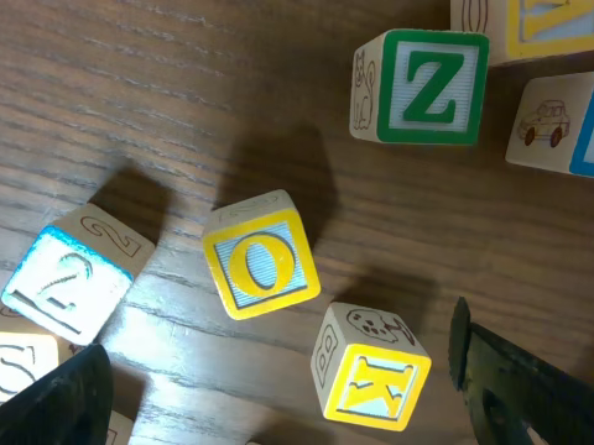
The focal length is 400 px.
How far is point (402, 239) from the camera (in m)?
0.156
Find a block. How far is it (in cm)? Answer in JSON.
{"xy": [256, 249], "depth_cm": 12.1}
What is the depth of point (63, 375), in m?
0.073
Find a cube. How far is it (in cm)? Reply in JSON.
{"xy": [418, 76], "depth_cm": 11.0}
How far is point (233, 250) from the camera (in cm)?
12.0
